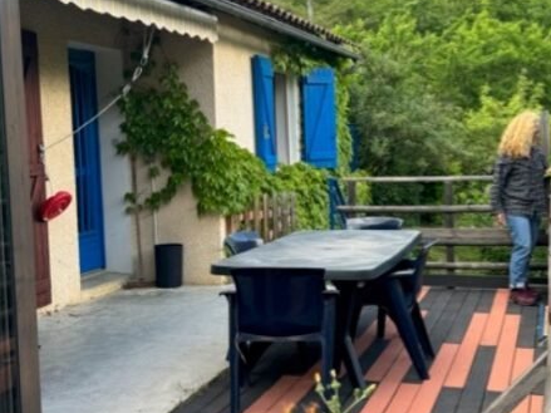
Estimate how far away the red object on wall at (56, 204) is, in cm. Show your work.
Edges: (37, 217), (71, 194)
Real size ~ 30.1 cm
Apparent size = sqrt((71 - 37)**2 + (217 - 194)**2) = 41 px
Focal length ~ 820 px
Depth = focal length * real size / apparent size = 820 * 30.1 / 41 = 602.0 cm
